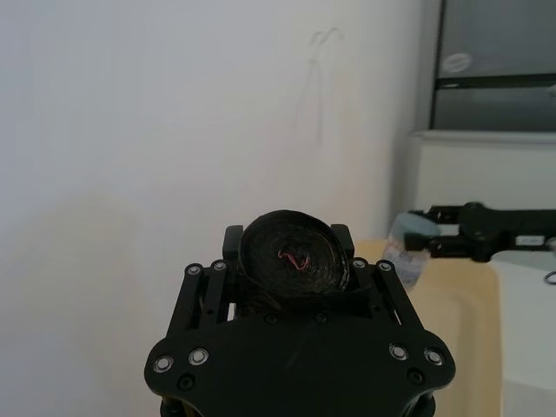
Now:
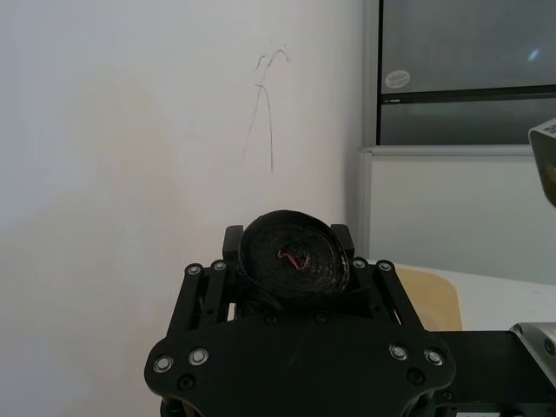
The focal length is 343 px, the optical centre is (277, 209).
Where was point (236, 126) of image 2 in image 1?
[288, 99]
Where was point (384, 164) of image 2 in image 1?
[435, 149]
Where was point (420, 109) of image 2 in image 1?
[479, 95]
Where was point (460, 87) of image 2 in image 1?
[528, 71]
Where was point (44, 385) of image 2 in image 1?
[122, 300]
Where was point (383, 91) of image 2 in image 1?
[441, 75]
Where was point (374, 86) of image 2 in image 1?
[431, 69]
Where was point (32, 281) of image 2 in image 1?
[116, 215]
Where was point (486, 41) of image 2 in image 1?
out of view
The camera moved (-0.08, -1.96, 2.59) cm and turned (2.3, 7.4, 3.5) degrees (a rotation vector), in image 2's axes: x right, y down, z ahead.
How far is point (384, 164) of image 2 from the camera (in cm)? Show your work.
Match in image 1: (435, 149)
Lens distortion: small
Without the rotation = (435, 149) rotated by (-2.3, -7.4, -3.5) degrees = (380, 158)
Shift in y = 158 − 164 = -6 px, too small to triangulate
Estimated depth ≈ 90.0 cm
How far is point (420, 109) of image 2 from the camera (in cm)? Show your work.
Match in image 1: (479, 95)
Lens distortion: small
Without the rotation = (479, 95) rotated by (-2.3, -7.4, -3.5) degrees = (415, 107)
Shift in x = 415 − 420 = -5 px, too small to triangulate
Estimated depth ≈ 129.6 cm
